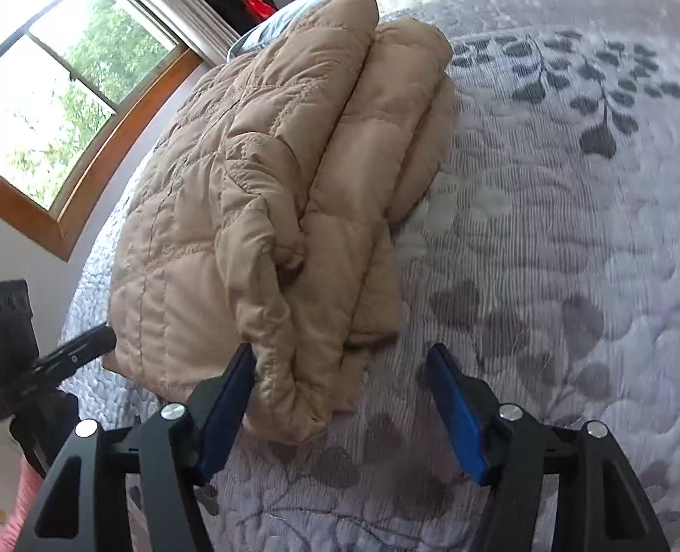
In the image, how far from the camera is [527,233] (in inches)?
5.13

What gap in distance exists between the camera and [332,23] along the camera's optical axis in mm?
143

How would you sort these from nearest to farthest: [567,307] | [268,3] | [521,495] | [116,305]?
1. [521,495]
2. [567,307]
3. [116,305]
4. [268,3]

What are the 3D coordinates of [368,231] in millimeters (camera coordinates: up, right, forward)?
(19, 12, 134)

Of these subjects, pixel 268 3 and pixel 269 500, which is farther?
pixel 268 3

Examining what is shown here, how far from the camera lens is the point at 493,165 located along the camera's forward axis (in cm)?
15.6

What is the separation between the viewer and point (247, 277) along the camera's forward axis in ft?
0.362

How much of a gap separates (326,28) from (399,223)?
124mm

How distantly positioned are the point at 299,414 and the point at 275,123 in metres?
0.127

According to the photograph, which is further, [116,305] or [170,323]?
[116,305]

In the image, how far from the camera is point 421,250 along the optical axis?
0.156m

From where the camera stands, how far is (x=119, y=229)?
1.771ft

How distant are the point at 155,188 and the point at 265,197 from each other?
0.405 feet

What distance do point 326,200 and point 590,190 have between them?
13.6 centimetres

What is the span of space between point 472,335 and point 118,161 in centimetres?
182.2

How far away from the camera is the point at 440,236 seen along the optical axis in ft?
0.506

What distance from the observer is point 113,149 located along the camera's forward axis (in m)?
1.280

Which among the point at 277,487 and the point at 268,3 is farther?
the point at 268,3

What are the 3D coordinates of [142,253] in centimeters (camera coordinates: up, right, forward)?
(1.4, -12.1, 16.7)

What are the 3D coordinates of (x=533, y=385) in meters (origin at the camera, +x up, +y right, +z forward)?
(-0.042, 0.074, 0.100)

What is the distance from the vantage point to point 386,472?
114mm

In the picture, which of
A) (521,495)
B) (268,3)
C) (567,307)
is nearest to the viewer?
(521,495)

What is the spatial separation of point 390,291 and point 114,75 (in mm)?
2260
